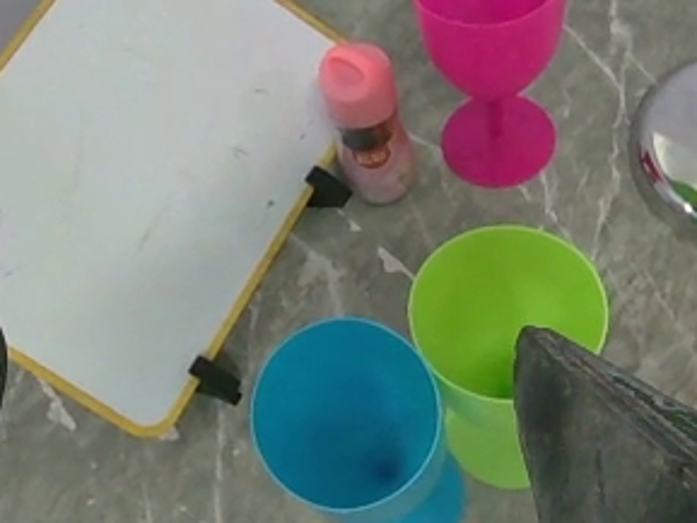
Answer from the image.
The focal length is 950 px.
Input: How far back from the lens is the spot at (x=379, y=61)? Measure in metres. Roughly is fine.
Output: Approx. 0.53 metres
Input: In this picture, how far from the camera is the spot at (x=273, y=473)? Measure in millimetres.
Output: Approx. 408 millimetres
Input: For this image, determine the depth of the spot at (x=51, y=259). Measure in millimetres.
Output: Approx. 554 millimetres
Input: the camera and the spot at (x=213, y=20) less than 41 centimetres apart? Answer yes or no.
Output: No
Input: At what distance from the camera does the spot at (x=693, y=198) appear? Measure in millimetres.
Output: Approx. 581 millimetres
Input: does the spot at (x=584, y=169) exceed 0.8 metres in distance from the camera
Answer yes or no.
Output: No
